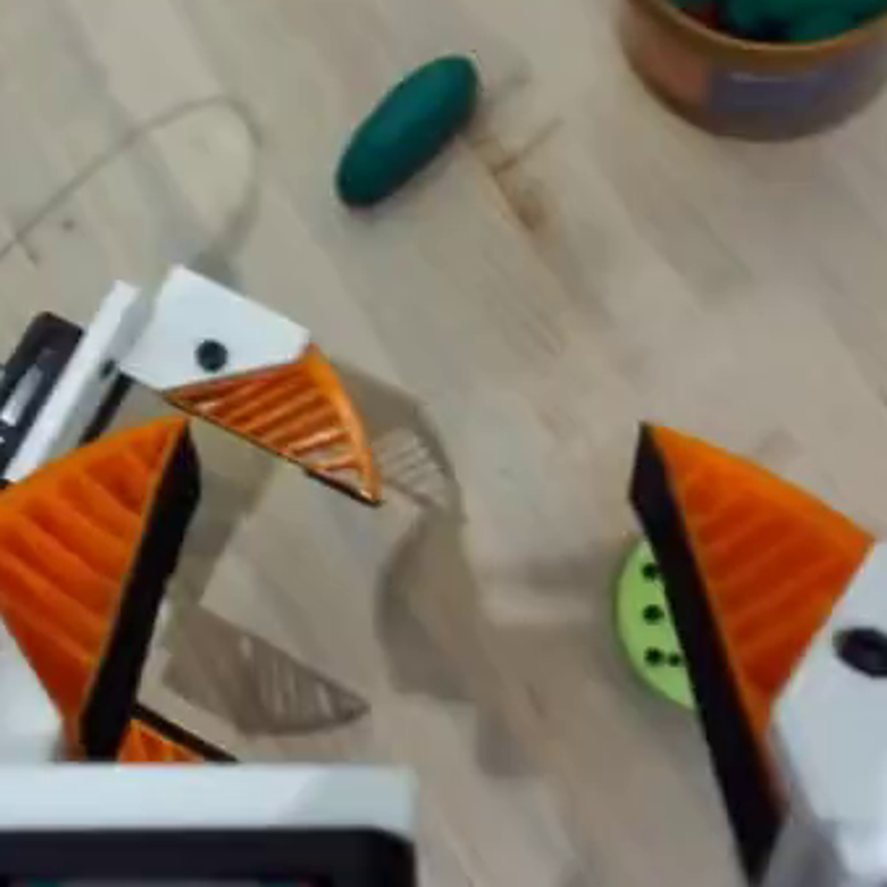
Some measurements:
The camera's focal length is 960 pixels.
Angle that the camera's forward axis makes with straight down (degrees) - 9 degrees
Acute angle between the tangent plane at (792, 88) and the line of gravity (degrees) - 6 degrees
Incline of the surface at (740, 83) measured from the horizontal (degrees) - 86 degrees
